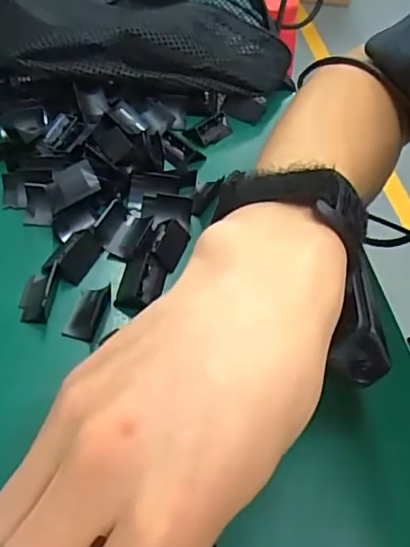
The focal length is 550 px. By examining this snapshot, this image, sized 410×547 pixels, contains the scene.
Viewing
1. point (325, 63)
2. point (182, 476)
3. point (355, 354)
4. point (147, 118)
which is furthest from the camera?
point (147, 118)

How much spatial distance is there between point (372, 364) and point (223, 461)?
0.359 feet

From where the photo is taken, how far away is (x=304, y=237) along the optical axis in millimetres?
207

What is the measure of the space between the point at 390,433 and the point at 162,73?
285 millimetres

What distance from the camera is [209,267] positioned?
195mm

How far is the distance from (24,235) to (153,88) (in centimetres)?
15.1

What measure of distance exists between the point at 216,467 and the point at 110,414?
1.28 inches

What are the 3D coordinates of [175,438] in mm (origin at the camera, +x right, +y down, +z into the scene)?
(-8, 45, 149)

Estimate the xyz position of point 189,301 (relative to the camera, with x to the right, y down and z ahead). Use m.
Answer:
(-0.006, 0.009, 0.181)

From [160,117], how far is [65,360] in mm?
201

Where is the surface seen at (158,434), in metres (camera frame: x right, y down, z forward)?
(-0.013, 0.044, 0.149)

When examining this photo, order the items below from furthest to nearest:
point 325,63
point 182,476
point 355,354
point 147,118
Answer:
point 147,118 > point 325,63 > point 355,354 > point 182,476

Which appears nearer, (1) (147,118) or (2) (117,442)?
(2) (117,442)

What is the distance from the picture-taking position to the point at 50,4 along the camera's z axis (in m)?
0.44

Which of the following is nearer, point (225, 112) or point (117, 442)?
point (117, 442)

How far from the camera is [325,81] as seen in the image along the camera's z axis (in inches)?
11.97

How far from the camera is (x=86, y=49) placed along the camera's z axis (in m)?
0.39

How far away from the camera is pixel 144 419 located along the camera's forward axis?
15.1 cm

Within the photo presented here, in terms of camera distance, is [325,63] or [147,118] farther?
[147,118]

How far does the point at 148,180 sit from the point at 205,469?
0.24m

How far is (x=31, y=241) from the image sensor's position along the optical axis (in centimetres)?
33.7

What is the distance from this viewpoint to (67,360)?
28.7 cm

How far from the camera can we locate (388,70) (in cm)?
28.8
